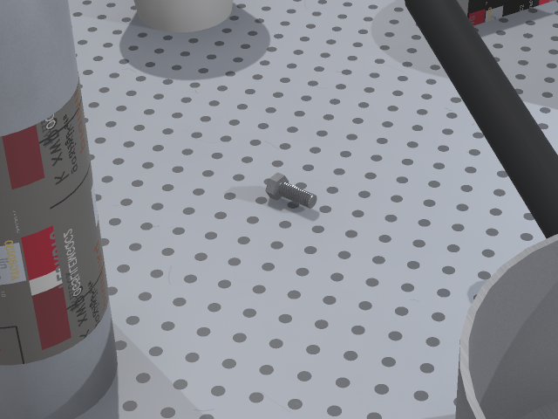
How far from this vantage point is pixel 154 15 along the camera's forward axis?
2.605 feet

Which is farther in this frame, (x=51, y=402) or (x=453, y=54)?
(x=453, y=54)

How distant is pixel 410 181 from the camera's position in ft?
2.170

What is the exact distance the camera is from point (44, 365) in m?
0.501

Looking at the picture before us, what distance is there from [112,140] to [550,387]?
302mm

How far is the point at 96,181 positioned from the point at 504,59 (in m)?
0.272

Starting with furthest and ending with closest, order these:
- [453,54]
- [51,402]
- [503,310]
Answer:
[453,54]
[51,402]
[503,310]

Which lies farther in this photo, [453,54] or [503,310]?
[453,54]

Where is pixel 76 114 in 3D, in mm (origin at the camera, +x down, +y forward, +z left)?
(-36, 459, 77)

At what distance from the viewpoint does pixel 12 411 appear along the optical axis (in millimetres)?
513

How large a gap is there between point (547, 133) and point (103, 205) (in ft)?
0.840

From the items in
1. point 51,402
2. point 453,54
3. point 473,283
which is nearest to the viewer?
point 51,402

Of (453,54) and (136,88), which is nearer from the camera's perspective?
(453,54)

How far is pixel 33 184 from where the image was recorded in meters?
0.450

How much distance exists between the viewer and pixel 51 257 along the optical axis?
0.473 meters

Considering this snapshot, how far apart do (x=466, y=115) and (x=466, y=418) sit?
33.5 centimetres

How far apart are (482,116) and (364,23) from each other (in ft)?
0.960

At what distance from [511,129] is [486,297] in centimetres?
9.8

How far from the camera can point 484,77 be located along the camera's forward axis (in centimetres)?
53.2

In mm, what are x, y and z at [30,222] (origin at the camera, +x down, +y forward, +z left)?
(5, 458, 94)

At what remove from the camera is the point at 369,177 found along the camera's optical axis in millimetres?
665

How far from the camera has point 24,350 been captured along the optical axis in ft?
1.616

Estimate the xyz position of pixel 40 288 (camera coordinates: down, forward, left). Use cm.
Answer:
(3.1, 47.8, 9.4)
